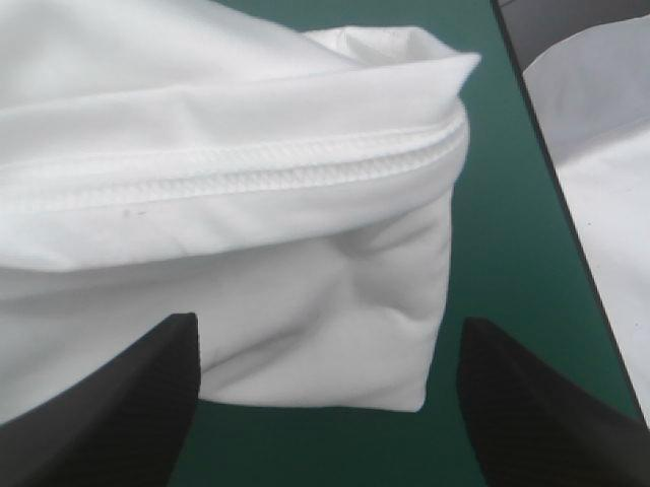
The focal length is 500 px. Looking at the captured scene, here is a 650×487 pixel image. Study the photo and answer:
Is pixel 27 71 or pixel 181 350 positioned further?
pixel 27 71

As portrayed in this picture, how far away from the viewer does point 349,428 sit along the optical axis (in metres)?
0.223

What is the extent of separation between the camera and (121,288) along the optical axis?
20.1 cm

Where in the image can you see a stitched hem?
(264,161)

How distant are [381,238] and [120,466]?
13.7 centimetres

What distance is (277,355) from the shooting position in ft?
0.704

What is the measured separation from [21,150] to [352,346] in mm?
146

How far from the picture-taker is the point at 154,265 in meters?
0.192

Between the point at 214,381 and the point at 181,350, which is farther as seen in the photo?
the point at 214,381

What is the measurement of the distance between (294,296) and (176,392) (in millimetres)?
103

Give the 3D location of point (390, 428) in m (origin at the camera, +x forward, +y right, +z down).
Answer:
(0.224, 0.030, 0.092)

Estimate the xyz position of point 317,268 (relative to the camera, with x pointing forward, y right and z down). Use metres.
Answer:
(0.207, -0.003, 0.020)

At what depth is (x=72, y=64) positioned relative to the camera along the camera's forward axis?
184mm

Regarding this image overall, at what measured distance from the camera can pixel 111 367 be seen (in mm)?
92

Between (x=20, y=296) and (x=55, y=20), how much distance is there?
10.5 cm

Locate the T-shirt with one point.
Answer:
(254,202)

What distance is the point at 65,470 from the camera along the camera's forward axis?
2.47 inches

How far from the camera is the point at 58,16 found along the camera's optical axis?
180 mm

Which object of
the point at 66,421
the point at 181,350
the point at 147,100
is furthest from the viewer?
the point at 147,100
